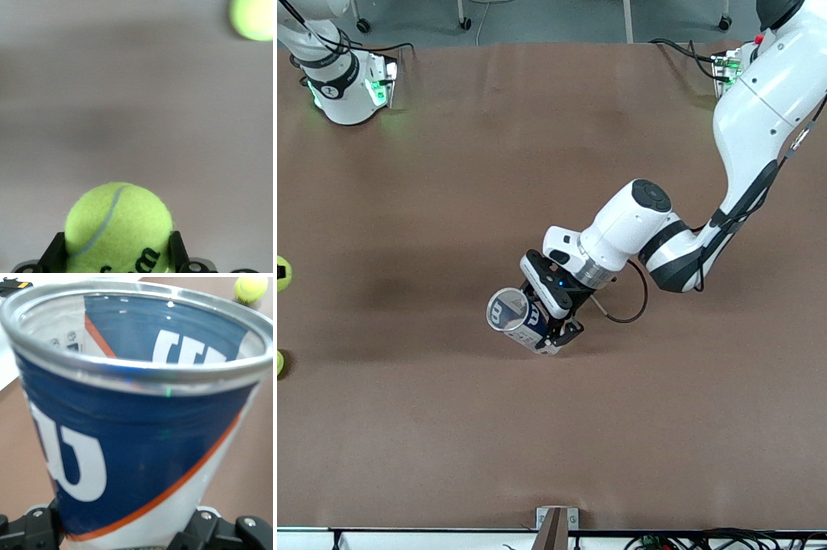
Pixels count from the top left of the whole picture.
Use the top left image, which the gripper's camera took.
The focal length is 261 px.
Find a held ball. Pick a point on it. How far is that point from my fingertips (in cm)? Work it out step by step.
Where the fingertips would meet: pixel (118, 242), depth ≈ 16.4 cm
Held ball: pixel (118, 242), depth ≈ 12.3 cm
Forward = object depth − fingertip depth = 12.3 − 16.4 = -4.1 cm
Right of the fingertips ≈ 0.3 cm
Down from the fingertips ≈ -1.5 cm
Total distance = √(forward² + right² + down²) = √((-4.1)² + 0.3² + (-1.5)²) = 4.4 cm
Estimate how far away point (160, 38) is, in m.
0.331
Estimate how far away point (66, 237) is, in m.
0.140
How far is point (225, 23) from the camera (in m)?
0.310
